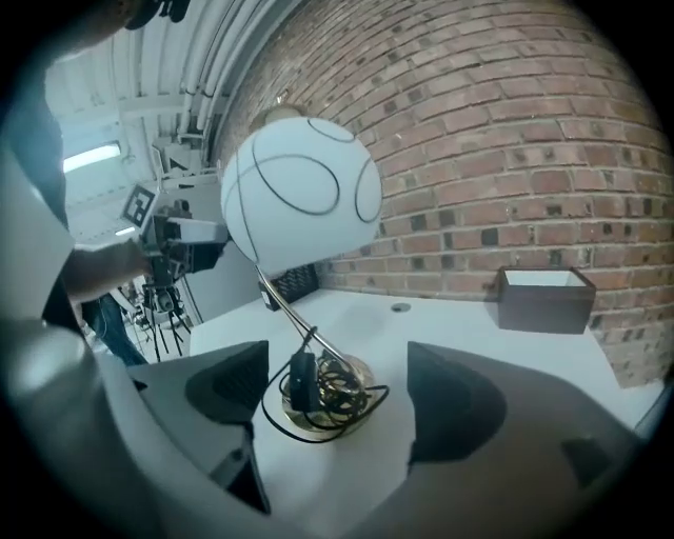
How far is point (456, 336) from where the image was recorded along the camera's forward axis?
266 millimetres

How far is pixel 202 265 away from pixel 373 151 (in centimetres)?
51.7

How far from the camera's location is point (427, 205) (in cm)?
37.1

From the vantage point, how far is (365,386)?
0.185m

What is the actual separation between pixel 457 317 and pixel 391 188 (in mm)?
384

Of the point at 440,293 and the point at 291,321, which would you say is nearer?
the point at 440,293

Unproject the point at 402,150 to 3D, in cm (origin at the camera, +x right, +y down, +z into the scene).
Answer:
(17.7, -32.3, 35.7)

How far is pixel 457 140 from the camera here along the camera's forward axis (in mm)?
261

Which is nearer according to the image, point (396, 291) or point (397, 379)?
point (397, 379)

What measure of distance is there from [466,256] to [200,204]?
4.067 ft

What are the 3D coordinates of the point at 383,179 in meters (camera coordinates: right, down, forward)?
(0.135, -0.261, 0.421)

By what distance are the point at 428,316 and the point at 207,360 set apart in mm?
427

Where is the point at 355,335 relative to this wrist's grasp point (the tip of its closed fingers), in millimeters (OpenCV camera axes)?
(50, 111, 263)

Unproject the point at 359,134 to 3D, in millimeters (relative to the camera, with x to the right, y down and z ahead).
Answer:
(69, -422, 410)

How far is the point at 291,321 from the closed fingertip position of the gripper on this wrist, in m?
0.449

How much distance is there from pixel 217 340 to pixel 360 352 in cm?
50.9

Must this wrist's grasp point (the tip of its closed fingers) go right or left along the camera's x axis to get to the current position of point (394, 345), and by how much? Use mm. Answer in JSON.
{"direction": "right", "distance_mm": 125}

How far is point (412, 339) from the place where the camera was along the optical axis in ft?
0.995

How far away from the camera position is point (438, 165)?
1.034 feet

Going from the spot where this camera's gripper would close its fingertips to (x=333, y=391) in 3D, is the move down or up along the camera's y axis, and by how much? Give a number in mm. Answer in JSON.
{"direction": "down", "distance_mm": 113}

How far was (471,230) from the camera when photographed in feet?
1.036

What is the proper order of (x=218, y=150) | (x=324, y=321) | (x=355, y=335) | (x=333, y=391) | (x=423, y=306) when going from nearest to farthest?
1. (x=333, y=391)
2. (x=355, y=335)
3. (x=423, y=306)
4. (x=324, y=321)
5. (x=218, y=150)

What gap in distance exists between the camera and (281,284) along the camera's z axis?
2.114 ft

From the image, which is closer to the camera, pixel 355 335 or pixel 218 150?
pixel 355 335

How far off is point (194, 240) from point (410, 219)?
18.58 inches

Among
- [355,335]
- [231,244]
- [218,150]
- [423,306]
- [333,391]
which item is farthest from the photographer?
[218,150]

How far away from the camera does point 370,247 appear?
1.737 ft
